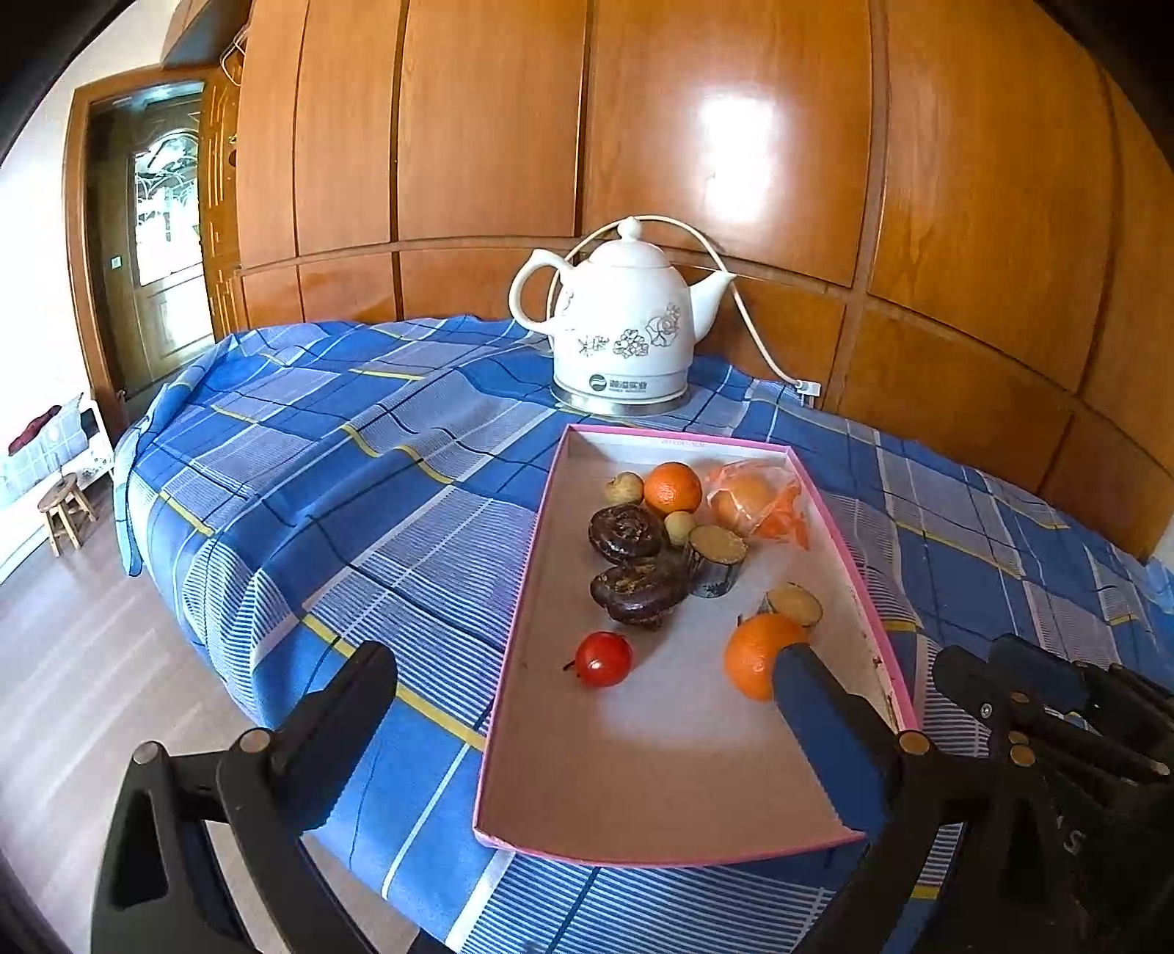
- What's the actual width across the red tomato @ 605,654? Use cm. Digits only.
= 2.6
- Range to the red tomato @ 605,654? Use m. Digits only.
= 0.193
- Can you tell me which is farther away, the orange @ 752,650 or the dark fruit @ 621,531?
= dark fruit
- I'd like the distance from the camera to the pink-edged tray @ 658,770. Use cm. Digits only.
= 16.9
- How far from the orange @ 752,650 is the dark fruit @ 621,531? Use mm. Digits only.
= 104
